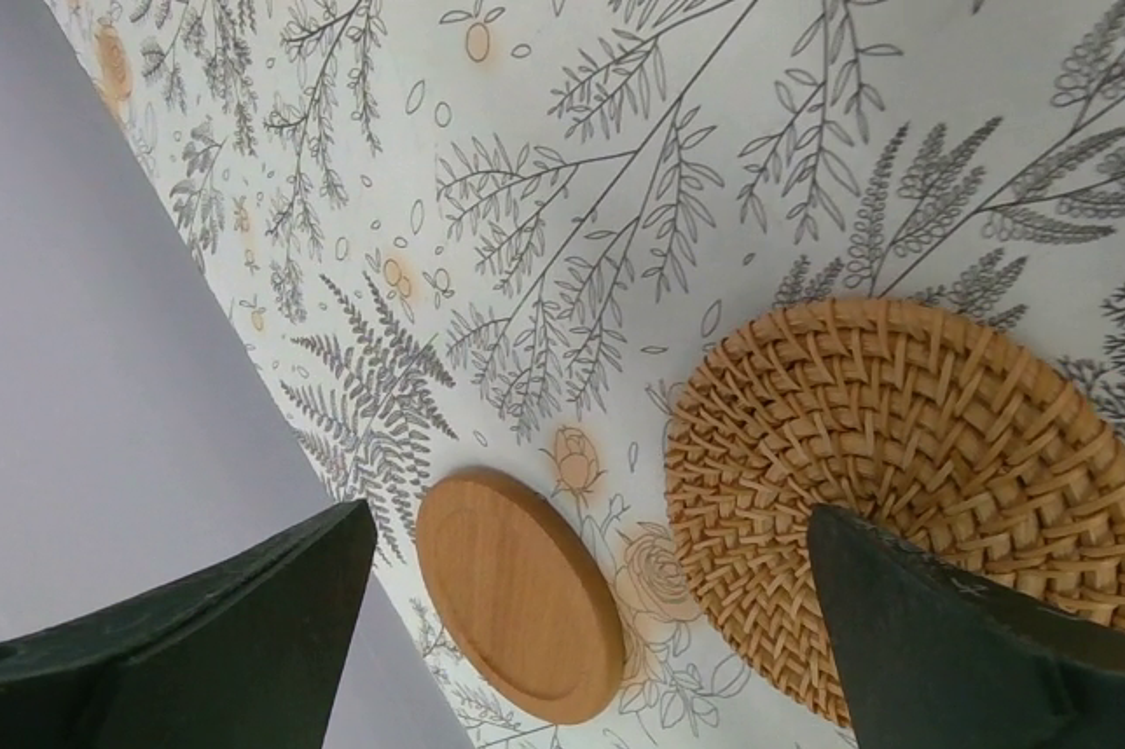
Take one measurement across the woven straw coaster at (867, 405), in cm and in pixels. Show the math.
Actual span: about 9.3 cm
Opposite edges: (678, 556), (1111, 430)
Span in pixels = sqrt((1111 - 678)^2 + (556 - 430)^2) = 451 px
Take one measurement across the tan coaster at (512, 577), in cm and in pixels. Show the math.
Actual span: about 8.6 cm
Opposite edges: (444, 481), (597, 711)
Span in pixels = sqrt((597 - 444)^2 + (711 - 481)^2) = 276 px
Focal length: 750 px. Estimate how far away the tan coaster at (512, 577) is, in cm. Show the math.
Depth = focal length * actual span / span in pixels = 750 * 8.6 / 276 = 23.4 cm
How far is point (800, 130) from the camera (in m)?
0.134
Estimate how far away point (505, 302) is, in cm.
20.1
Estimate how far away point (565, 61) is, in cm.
16.1
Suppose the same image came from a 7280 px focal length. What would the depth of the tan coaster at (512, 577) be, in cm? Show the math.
Depth = focal length * actual span / span in pixels = 7280 * 8.6 / 276 = 226.8 cm
